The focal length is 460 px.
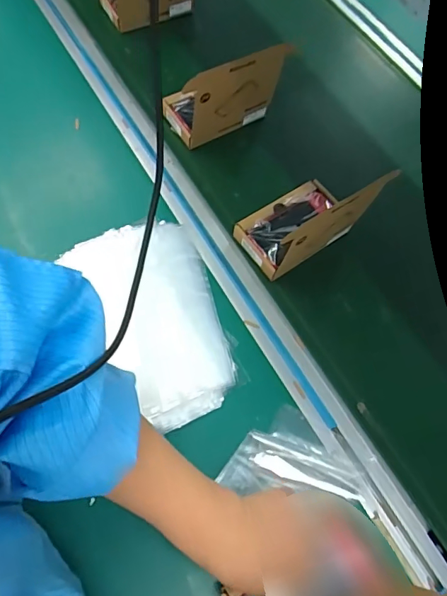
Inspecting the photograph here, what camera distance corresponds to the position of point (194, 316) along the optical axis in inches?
20.54

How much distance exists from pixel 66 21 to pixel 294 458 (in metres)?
0.76

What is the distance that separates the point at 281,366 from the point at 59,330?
28.2cm

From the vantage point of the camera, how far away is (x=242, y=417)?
0.48 meters

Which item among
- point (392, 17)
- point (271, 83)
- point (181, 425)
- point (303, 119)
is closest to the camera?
point (181, 425)

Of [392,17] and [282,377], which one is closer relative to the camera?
[282,377]

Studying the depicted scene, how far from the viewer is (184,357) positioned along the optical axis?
0.50 m

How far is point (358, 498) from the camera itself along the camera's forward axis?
1.482 ft

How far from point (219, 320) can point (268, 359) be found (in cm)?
7.0

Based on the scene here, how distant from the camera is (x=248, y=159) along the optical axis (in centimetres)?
63.5

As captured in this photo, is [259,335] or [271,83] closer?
[259,335]

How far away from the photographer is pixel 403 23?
1.48m

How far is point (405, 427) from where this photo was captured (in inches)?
19.30

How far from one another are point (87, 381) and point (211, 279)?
0.965 ft

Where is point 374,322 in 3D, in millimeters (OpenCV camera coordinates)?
(173, 28, 531)

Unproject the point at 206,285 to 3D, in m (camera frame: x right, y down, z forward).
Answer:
(-0.020, -0.014, 0.542)

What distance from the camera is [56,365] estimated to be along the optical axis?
27.1 cm

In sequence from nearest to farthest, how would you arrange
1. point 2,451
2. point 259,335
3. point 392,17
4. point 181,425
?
1. point 2,451
2. point 181,425
3. point 259,335
4. point 392,17

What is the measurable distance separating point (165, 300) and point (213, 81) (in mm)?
262

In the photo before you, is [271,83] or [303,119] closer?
[271,83]

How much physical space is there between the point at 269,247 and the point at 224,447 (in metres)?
0.23

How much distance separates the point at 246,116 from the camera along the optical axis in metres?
0.65

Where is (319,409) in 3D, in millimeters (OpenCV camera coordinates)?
(103, 120, 499)
